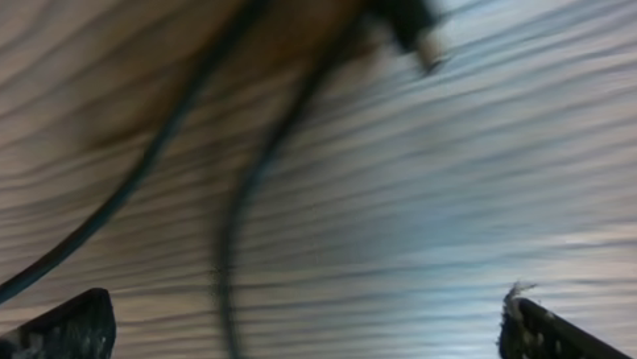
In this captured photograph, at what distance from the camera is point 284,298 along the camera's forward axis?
0.491 feet

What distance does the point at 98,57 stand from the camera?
4.65 inches

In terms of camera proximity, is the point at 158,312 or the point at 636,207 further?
the point at 158,312

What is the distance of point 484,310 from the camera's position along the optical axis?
14.5cm

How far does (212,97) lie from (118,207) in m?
0.051

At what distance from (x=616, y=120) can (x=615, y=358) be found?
74 millimetres

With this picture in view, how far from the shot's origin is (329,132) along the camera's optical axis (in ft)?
0.404

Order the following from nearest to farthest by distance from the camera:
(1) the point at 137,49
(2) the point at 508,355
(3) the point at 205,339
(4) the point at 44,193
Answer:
(2) the point at 508,355 < (1) the point at 137,49 < (4) the point at 44,193 < (3) the point at 205,339

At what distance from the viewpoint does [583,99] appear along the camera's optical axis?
11.4cm

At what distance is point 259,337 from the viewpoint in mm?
158

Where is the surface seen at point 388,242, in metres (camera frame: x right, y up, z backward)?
(0.022, -0.020, -0.137)

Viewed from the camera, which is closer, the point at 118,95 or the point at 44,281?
the point at 118,95

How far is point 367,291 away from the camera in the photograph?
0.146 m

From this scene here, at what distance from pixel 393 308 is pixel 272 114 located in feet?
0.256

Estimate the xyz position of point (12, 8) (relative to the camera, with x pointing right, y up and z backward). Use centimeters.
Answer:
(-8.5, 4.7, -11.5)

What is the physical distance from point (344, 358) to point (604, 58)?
12.6 centimetres

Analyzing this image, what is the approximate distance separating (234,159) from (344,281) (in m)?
0.055

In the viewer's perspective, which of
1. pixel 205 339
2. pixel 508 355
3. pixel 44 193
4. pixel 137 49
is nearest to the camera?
pixel 508 355

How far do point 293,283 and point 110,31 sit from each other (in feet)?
0.313

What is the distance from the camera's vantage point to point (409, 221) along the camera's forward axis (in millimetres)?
133

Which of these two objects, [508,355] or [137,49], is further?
[137,49]

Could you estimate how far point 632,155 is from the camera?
4.69 inches

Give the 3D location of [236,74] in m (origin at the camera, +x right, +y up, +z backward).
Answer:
(-0.023, 0.029, -0.118)
